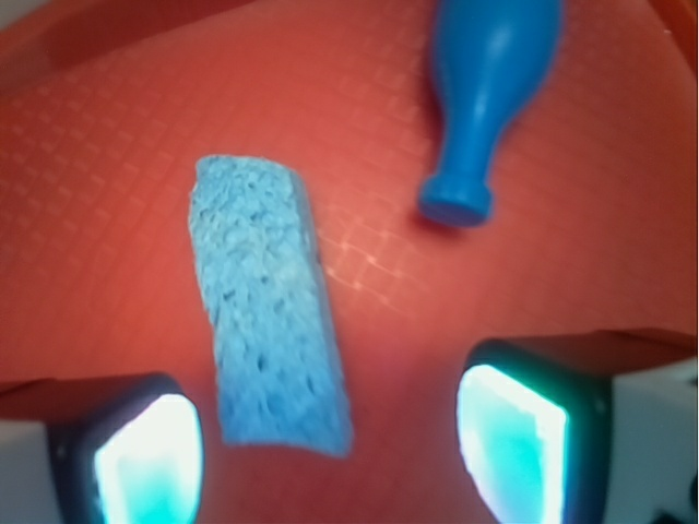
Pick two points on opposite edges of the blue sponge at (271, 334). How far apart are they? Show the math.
Physical span ≈ 6.6 cm
Edge pixels: (243, 157), (289, 444)
Apparent span = √((289 − 243)² + (444 − 157)²) = 291 px
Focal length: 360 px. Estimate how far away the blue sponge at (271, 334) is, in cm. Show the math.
Distance = focal length × physical span / apparent span = 360 × 6.6 / 291 = 8.2 cm
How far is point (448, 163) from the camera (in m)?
0.08
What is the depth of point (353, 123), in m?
0.10
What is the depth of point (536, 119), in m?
0.10
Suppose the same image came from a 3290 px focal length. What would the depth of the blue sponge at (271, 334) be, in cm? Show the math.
Distance = focal length × physical span / apparent span = 3290 × 6.6 / 291 = 74.6 cm
